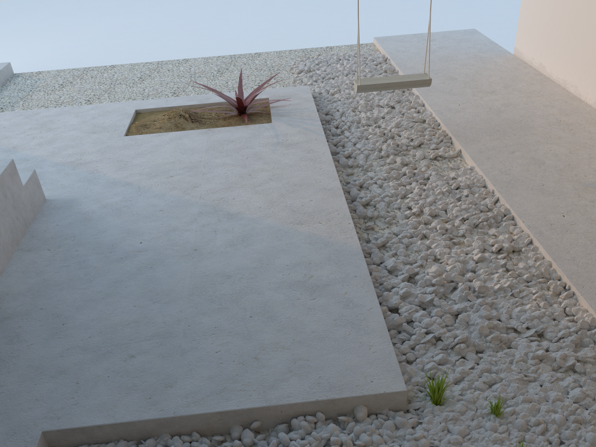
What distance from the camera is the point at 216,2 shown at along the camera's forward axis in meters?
12.6

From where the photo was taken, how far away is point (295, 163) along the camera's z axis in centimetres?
347

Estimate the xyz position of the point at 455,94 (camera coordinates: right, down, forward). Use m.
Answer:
(1.21, -0.99, 4.53)

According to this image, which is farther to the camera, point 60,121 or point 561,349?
point 60,121

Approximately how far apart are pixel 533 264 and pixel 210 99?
2.92 meters

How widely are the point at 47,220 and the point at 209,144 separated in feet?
3.82

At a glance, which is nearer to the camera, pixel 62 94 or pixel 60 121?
pixel 60 121

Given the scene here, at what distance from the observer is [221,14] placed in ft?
37.5

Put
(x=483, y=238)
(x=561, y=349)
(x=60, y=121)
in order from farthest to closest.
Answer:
(x=60, y=121)
(x=483, y=238)
(x=561, y=349)

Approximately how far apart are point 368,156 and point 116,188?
156 cm

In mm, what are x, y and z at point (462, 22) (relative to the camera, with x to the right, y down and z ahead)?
(2656, -3212, 9628)

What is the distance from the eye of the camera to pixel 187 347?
211cm

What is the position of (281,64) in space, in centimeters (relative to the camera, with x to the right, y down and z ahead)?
(-16, -152, 576)

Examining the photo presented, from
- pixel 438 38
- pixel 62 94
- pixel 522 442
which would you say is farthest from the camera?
pixel 438 38

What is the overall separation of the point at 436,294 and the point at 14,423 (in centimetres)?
167

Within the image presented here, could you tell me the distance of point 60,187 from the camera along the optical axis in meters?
3.39

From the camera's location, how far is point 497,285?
2414 millimetres

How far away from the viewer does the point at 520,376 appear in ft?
6.43

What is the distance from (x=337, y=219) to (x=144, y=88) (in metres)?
3.20

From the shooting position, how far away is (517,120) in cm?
398

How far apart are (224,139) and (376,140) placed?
1009 millimetres

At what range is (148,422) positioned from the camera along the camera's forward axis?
1.82 meters

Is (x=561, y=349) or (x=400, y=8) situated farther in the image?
(x=400, y=8)
